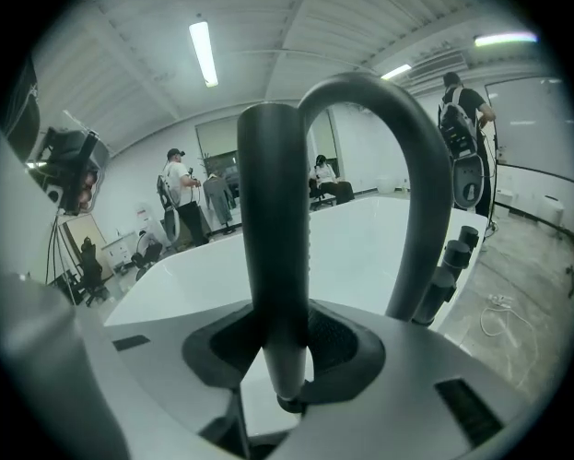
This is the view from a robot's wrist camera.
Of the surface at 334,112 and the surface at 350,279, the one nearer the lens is the surface at 350,279.
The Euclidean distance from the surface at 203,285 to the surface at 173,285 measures 0.16 metres.
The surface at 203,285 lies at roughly 0.63 metres from the camera.
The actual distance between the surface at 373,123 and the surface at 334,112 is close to 1.23 metres.
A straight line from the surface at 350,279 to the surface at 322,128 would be 3.53 metres long.
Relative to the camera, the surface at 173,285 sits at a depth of 0.57 metres.
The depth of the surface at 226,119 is 2.27 metres.
